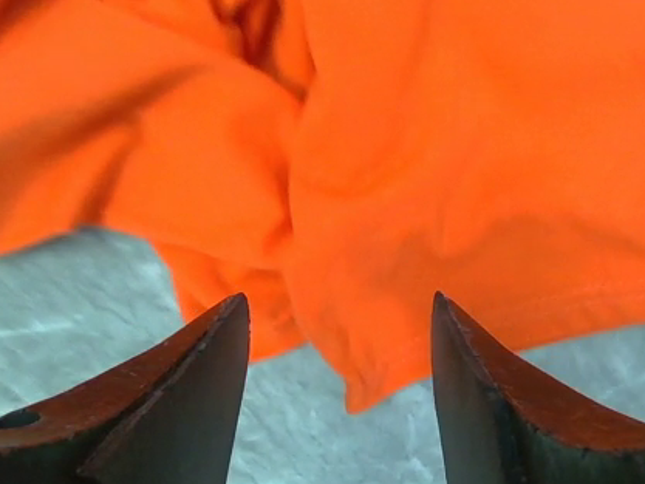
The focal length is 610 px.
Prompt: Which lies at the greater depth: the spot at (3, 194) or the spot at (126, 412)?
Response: The spot at (3, 194)

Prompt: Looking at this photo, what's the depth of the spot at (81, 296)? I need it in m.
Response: 0.25 m

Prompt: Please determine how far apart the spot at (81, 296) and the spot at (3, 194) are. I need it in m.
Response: 0.05 m

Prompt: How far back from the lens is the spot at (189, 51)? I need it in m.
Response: 0.19 m

